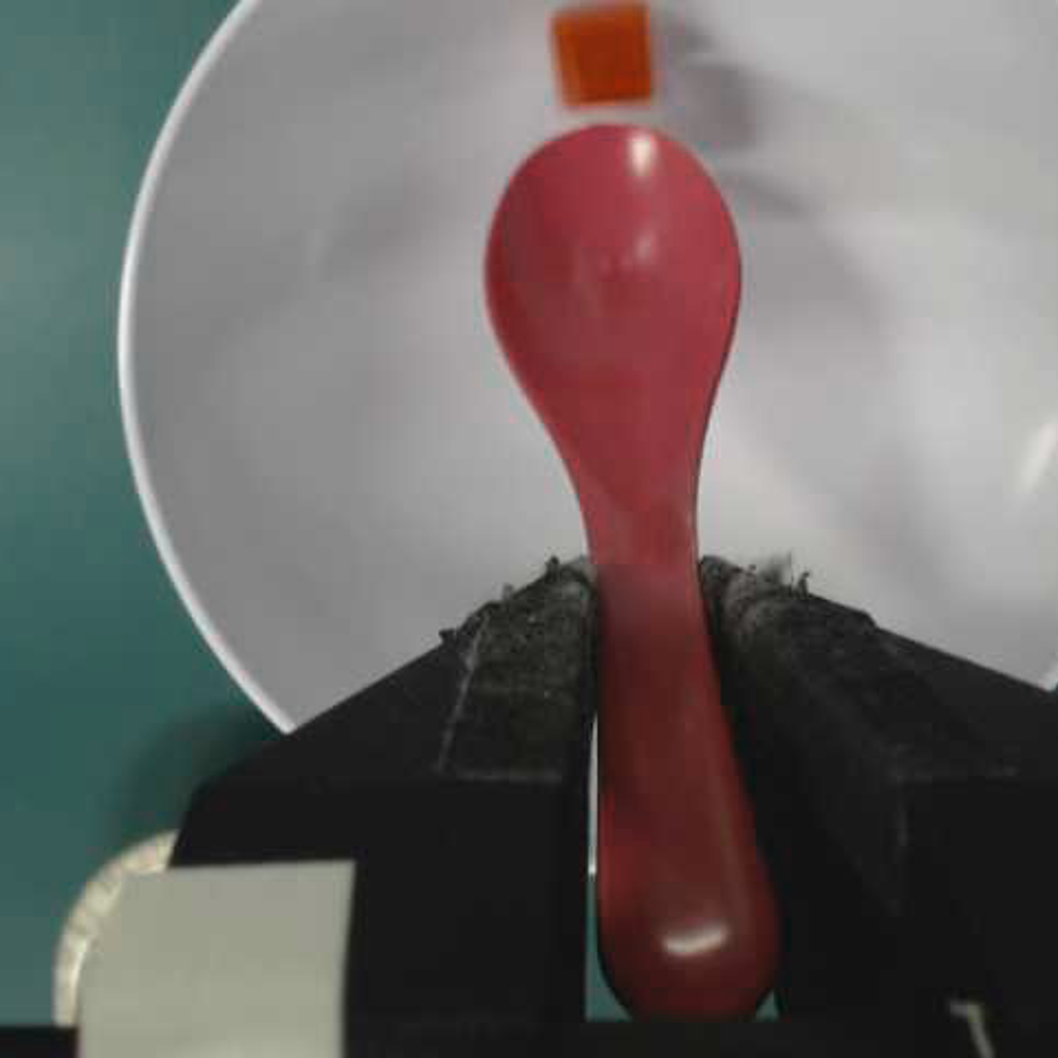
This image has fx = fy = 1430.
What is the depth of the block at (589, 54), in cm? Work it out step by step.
True size ≈ 1.7 cm
Opposite edges: (554, 54), (651, 54)
Size in pixels = 651 − 554 = 97 px
Depth = focal length × true size ÷ size in pixels = 1430 × 1.7 ÷ 97 = 25.1 cm
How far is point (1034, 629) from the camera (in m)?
0.211
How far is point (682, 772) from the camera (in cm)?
12.8
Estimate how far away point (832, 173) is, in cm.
25.8
